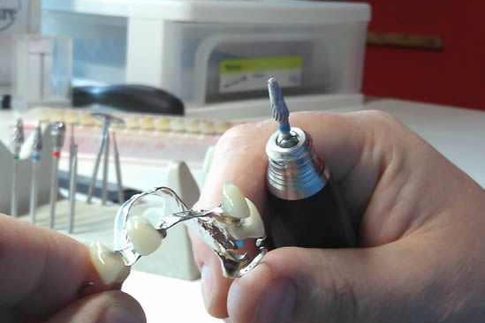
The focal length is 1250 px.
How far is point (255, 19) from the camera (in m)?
1.117
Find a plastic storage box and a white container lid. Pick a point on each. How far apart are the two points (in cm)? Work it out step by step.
Plastic storage box: pixel (214, 42), depth ~ 110.9 cm
White container lid: pixel (208, 9), depth ~ 107.7 cm
Offset across the image ~ 2.4 cm
Depth offset = 110.9 - 107.7 = 3.2 cm
Straight-line distance = sqrt(offset across the image**2 + depth offset**2) = sqrt(2.4**2 + 3.2**2) = 4.0 cm
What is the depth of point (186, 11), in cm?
106.1
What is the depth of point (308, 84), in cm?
123.9
